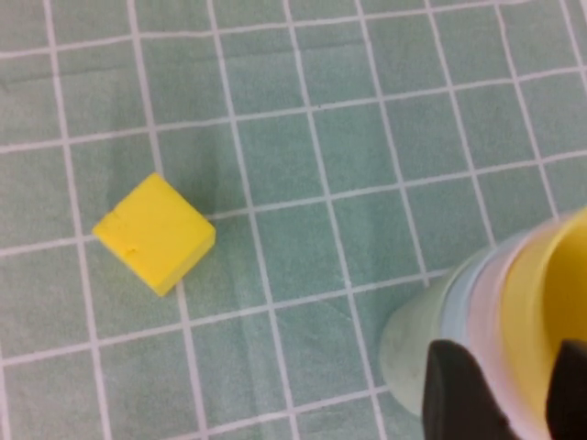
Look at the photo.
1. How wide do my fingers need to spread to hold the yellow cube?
43mm
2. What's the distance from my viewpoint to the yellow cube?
240mm
